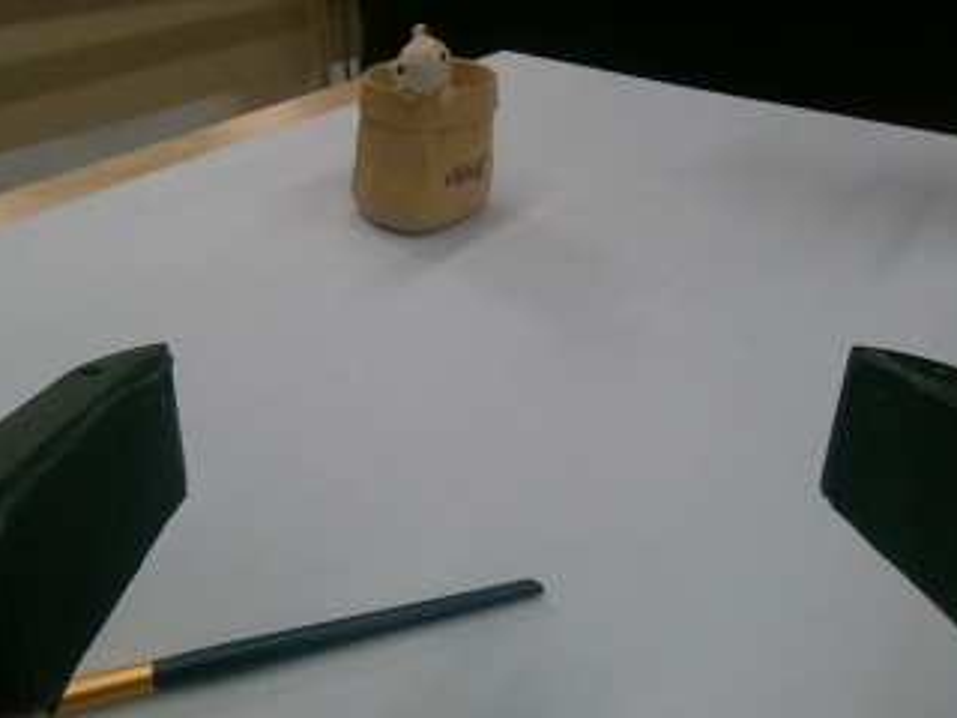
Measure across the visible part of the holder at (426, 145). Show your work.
Actual span ≈ 7.3 cm
Edges: (360, 124), (491, 137)
Apparent span = √((491 - 360)² + (137 - 124)²) = 132 px
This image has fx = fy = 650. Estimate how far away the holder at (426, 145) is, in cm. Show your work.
Depth = focal length · actual span / apparent span = 650 · 7.3 / 132 = 35.9 cm
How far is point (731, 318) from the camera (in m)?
0.311
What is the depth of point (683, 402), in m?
0.266
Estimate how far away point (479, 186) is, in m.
0.379
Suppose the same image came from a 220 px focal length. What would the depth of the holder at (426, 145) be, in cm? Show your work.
Depth = focal length · actual span / apparent span = 220 · 7.3 / 132 = 12.2 cm
